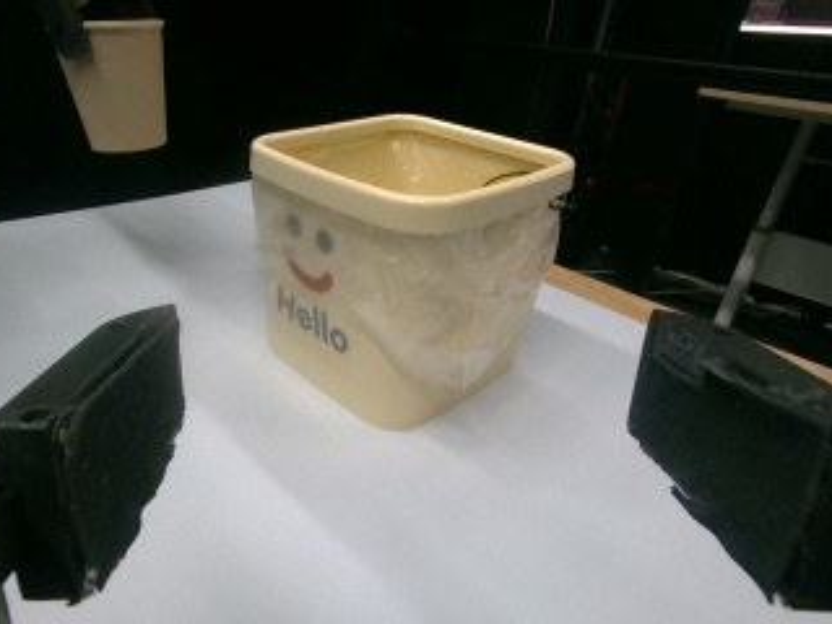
(1) Let's figure out how wide the tub is. Round it. Answer in a sentence.
Solution: I'd put it at 0.18 m.
(2) Seen from the camera, which is farther off, the tub or the cup? Answer in a sentence.
Solution: The cup is further.
(3) How far does the tub at (404, 261) sit from the cup at (120, 87)? Round it. Tell me briefly.
Solution: Somewhere around 0.23 m.
